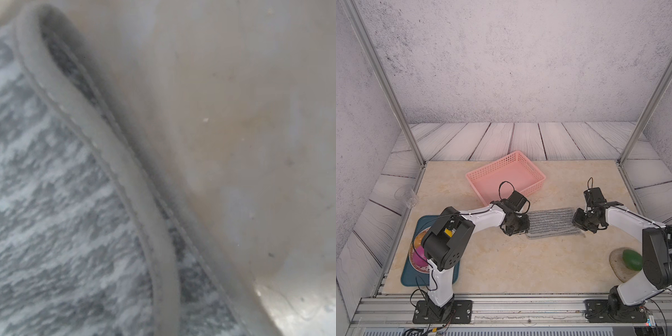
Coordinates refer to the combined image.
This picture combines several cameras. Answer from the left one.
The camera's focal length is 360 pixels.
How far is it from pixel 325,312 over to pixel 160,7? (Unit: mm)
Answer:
92
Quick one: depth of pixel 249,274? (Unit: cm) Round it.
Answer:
11
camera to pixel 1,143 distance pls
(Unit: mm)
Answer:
112
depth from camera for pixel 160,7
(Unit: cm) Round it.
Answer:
10
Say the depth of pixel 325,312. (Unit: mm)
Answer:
104
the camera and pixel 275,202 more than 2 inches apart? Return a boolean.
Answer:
true
